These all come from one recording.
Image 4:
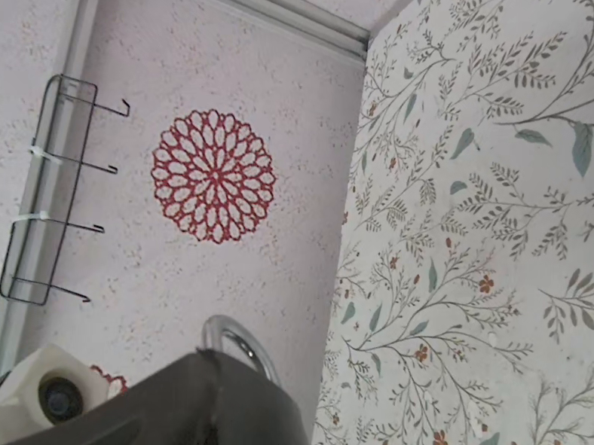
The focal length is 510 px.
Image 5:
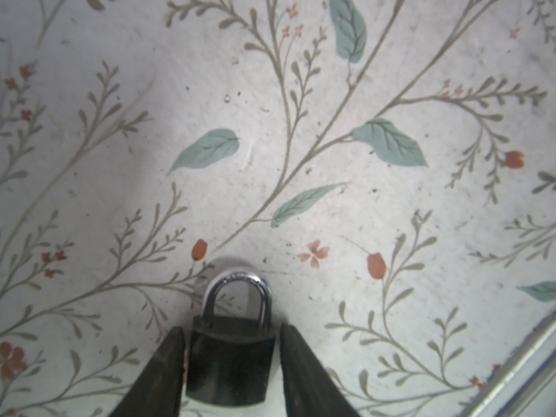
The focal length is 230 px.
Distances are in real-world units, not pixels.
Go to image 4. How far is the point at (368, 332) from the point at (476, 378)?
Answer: 17.1 centimetres.
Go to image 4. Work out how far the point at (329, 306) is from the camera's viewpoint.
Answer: 73.0 centimetres.
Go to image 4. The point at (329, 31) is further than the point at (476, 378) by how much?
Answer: 37.9 centimetres.
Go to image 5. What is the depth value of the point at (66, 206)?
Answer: 7.4 centimetres.
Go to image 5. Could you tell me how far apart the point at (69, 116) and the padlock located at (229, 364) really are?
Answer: 10.0 centimetres.
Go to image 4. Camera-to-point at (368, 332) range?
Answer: 54.7 centimetres.
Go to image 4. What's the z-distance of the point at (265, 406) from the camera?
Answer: 10.3 centimetres.
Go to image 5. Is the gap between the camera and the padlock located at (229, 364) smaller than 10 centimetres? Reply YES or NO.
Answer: YES.
